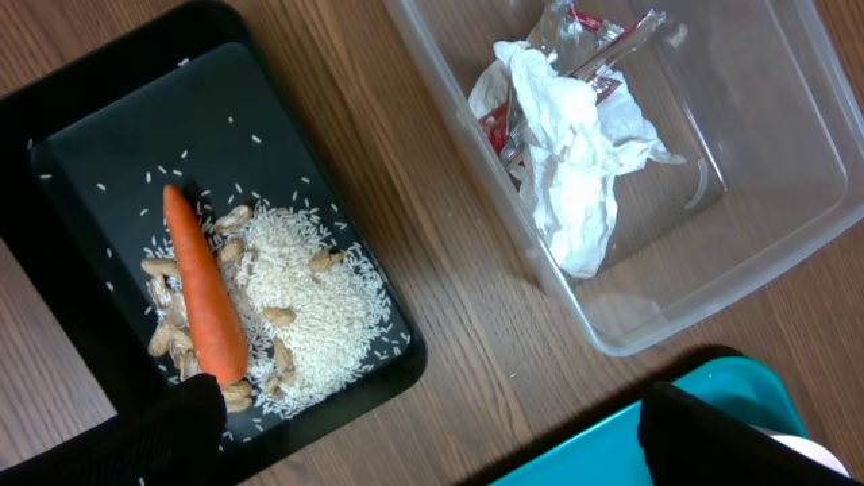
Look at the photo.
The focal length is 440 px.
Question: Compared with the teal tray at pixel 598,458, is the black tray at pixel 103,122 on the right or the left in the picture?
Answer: left

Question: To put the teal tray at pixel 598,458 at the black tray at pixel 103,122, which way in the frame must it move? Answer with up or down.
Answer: up

